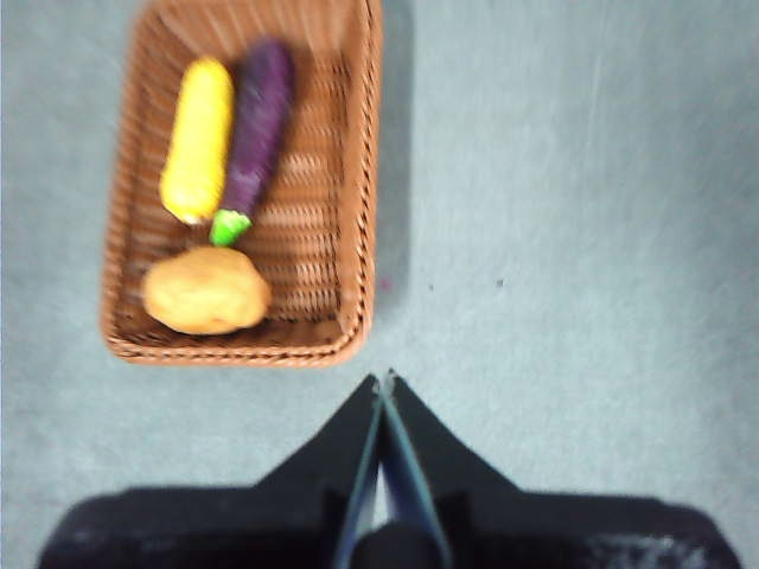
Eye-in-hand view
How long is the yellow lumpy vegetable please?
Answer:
Estimated 13.2 centimeters.
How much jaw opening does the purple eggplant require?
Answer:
3.3 centimeters wide.
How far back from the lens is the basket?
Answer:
Depth: 41.6 centimeters.
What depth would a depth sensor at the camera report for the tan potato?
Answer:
Its depth is about 35.6 centimeters.
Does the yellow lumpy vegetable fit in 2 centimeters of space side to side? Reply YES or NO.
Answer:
NO
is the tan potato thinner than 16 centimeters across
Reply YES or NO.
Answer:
YES
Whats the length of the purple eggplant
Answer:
I'd put the purple eggplant at 15.4 centimeters.
